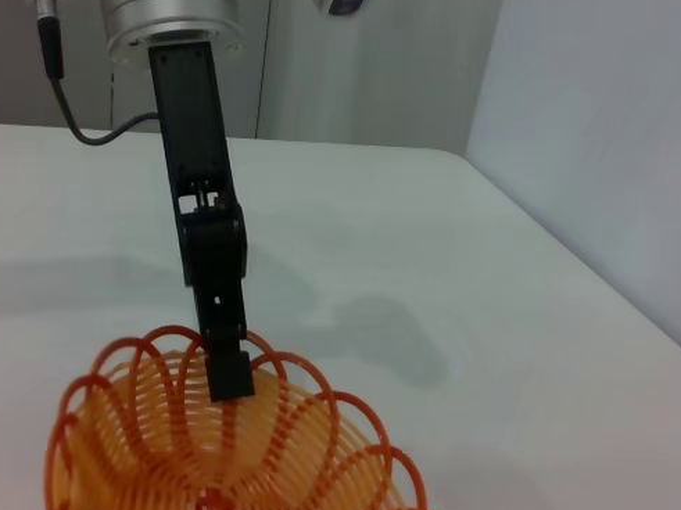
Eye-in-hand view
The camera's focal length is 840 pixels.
**Of pixel <500, 122> and pixel <641, 18>, which is a longer way from the camera?**
pixel <500, 122>

**Of pixel <17, 373> and pixel <273, 211>, which is a longer way from the camera?**
pixel <273, 211>

**Of pixel <90, 86> and pixel <326, 247>, which is a longer way from the camera?**
pixel <90, 86>

**How far into the scene is pixel <269, 190>, counting from the camera?**
about 0.706 m

**Now find how far pixel <326, 247> is from pixel <641, 18>.**
about 0.294 m

**From pixel <273, 211>, how far is pixel <500, 122>?**
about 0.276 m

